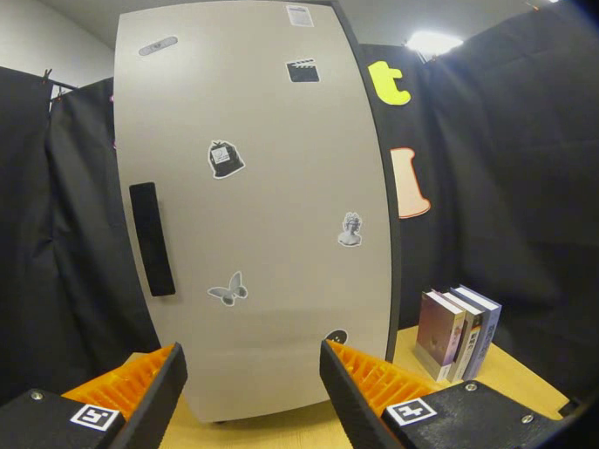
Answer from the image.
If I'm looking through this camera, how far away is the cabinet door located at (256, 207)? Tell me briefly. 12.1 inches, roughly.
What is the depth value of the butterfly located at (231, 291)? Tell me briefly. 12.3 inches, roughly.
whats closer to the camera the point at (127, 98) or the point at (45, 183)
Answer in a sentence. I'd say the point at (127, 98).
